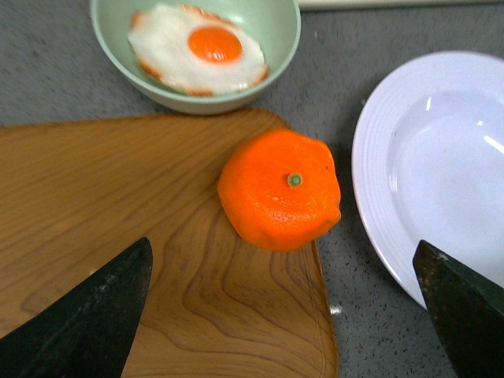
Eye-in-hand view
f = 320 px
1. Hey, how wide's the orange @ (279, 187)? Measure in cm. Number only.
6.8
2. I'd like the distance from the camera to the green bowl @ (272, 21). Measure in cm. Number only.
23.5
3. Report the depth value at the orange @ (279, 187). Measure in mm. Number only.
166
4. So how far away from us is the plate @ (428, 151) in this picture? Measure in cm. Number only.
25.6
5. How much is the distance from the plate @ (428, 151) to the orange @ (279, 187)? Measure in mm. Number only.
161
